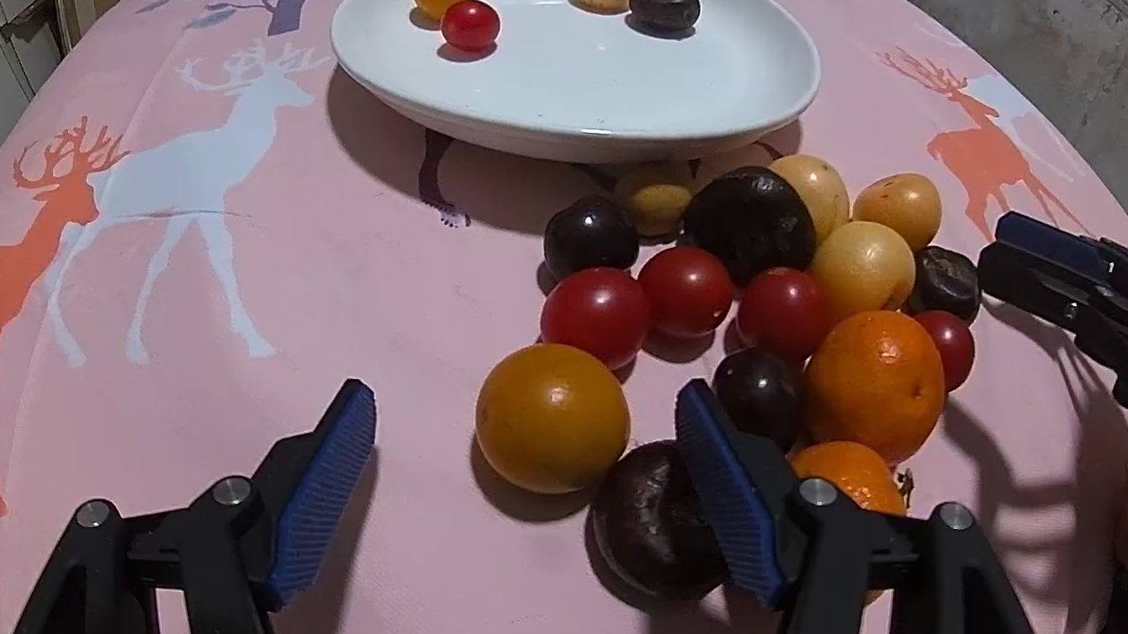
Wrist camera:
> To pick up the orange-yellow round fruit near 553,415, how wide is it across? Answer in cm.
3.7 cm
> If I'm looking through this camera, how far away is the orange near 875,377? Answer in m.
0.111 m
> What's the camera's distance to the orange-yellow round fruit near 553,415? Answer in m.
0.111 m
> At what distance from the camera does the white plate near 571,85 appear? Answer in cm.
23.9 cm
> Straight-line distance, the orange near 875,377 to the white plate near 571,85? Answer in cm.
18.6 cm
